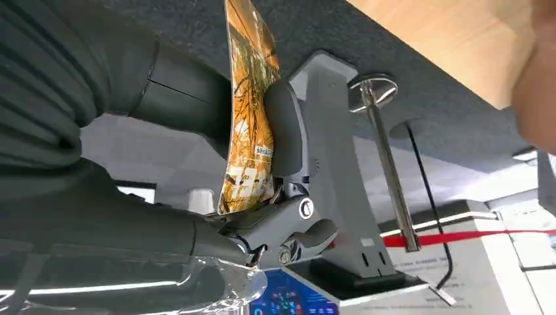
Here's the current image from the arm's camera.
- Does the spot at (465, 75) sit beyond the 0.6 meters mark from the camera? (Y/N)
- N.
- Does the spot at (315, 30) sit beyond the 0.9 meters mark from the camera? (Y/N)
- Y.
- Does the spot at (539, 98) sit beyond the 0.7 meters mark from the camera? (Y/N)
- N.
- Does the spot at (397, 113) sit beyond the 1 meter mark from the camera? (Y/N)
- Y.
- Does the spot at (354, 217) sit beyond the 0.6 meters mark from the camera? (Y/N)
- Y.
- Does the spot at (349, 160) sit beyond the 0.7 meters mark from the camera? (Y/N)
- Y.
